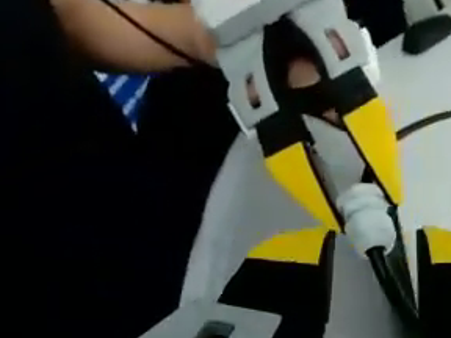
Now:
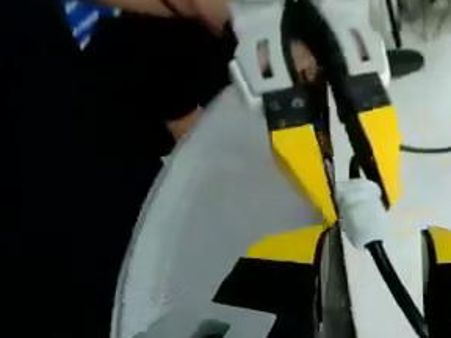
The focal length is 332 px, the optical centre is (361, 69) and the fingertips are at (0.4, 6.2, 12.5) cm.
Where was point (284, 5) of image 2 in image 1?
[263, 32]
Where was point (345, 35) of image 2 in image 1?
[321, 39]
